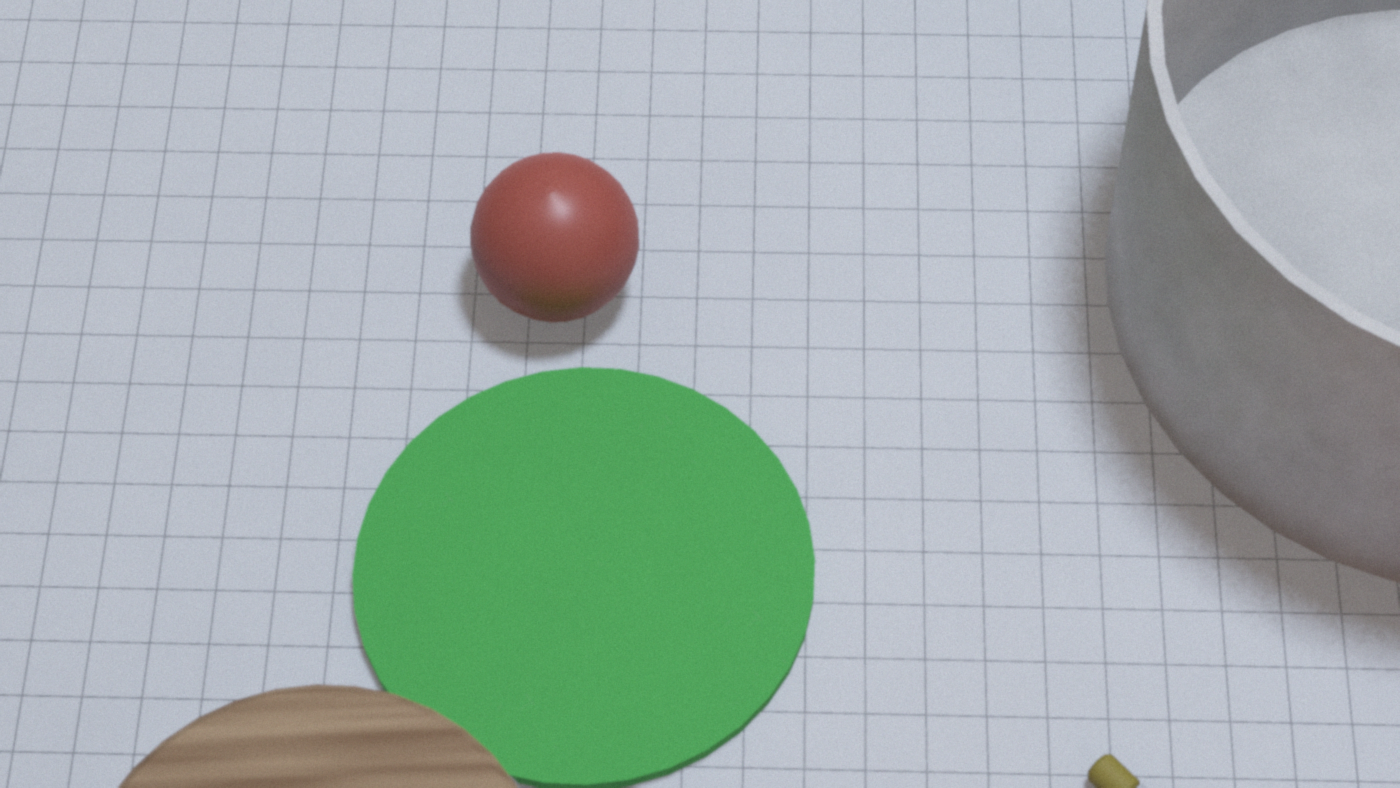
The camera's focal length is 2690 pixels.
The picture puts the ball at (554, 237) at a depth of 61.2 cm.
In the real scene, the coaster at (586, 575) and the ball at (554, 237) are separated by 7.7 cm, point to point.
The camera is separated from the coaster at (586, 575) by 60.5 cm.
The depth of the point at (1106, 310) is 64.4 cm.
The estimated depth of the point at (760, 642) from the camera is 59.7 cm.
